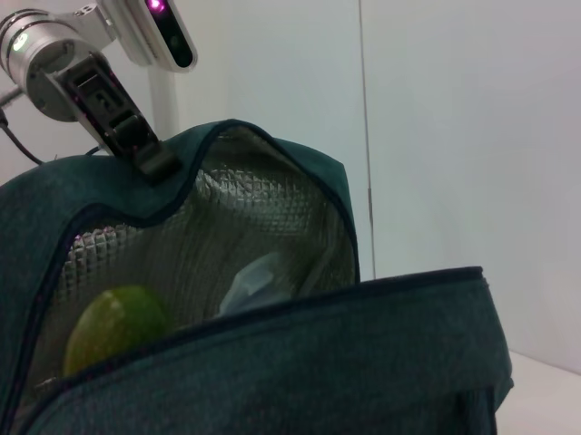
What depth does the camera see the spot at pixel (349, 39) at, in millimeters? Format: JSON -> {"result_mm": 659}
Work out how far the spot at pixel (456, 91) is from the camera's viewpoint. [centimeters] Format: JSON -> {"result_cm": 54.5}
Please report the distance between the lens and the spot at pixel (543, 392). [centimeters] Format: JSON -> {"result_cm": 51.2}
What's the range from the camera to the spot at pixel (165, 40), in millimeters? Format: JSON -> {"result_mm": 400}
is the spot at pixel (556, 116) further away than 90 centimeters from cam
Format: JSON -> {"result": false}
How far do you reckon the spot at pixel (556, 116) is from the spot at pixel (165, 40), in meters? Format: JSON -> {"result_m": 0.325}
